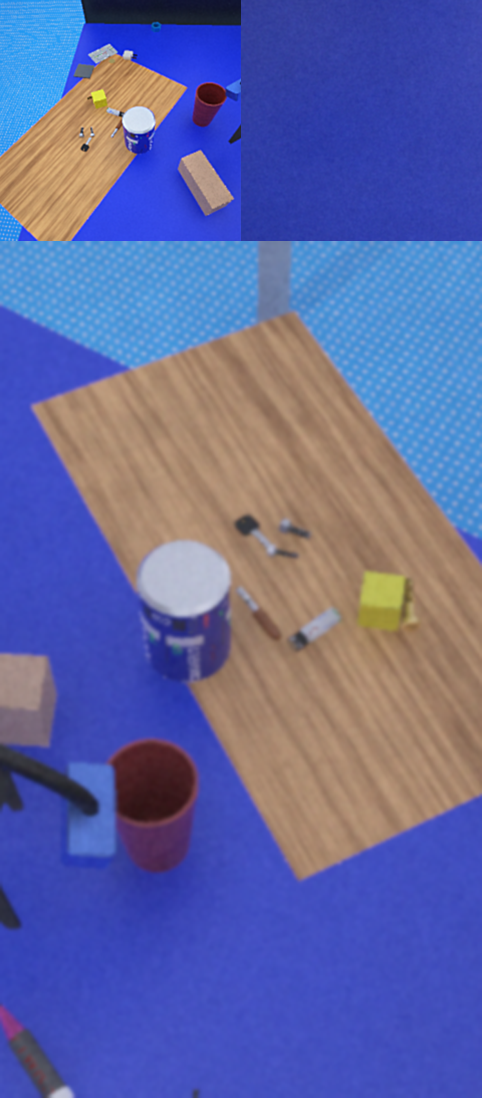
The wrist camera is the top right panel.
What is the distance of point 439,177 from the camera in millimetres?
140

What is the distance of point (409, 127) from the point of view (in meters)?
0.14

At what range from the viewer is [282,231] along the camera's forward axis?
154 millimetres

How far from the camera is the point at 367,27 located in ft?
0.42

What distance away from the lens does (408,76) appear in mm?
132

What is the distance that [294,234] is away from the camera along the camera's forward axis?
153 mm

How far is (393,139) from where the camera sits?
0.454 ft

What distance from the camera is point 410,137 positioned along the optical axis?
0.450ft

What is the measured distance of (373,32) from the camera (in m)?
0.13
